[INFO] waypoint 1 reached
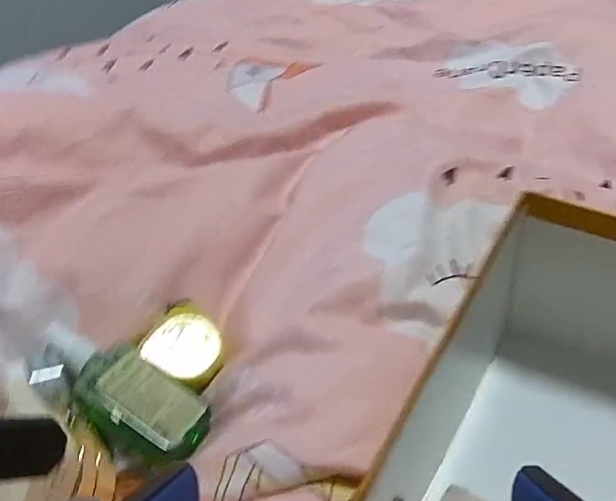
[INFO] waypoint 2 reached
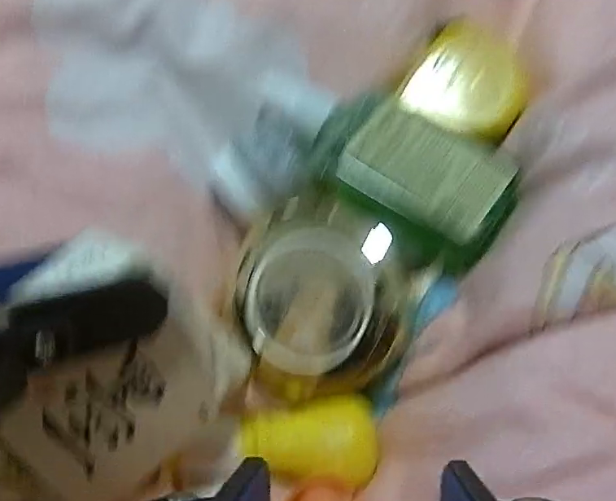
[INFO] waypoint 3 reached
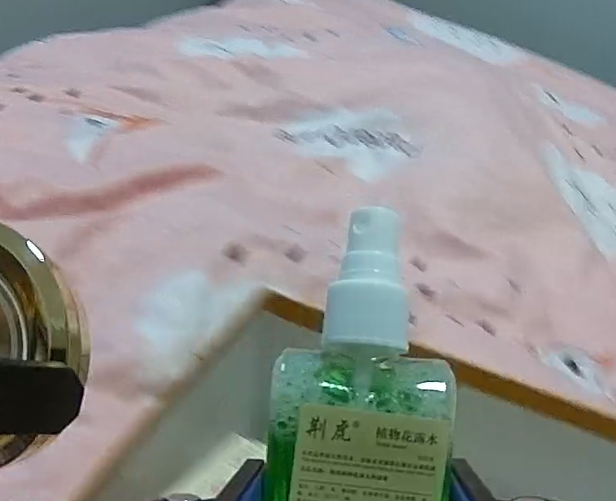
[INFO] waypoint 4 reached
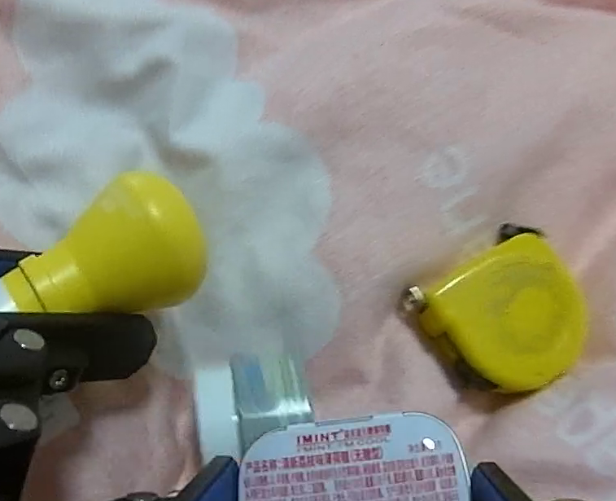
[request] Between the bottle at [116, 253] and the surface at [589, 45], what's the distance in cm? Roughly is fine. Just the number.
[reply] 21
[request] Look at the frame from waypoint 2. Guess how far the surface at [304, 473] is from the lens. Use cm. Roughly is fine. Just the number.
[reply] 22
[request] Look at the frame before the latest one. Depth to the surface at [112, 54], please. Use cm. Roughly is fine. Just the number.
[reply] 79
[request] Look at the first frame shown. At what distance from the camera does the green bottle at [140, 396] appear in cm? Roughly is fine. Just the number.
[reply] 34
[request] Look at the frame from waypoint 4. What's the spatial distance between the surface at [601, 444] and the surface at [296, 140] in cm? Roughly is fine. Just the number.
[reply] 14
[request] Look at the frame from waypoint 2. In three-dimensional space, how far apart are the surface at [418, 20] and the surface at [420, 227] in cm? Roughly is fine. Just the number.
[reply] 11
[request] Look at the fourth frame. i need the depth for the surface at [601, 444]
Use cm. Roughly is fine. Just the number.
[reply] 16
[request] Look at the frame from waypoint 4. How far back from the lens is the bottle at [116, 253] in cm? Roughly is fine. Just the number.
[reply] 14
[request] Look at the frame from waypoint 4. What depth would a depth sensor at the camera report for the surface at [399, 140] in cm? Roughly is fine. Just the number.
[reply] 21
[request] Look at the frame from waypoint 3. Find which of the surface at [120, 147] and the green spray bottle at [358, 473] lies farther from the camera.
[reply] surface at [120, 147]
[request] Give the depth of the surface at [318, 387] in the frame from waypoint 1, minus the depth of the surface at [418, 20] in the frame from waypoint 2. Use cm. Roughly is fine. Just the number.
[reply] 6
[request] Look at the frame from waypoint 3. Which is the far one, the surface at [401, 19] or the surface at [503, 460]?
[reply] surface at [401, 19]
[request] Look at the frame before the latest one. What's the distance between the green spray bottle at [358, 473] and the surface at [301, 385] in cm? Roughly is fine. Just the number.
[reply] 2
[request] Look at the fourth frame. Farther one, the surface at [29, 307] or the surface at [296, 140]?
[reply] surface at [296, 140]
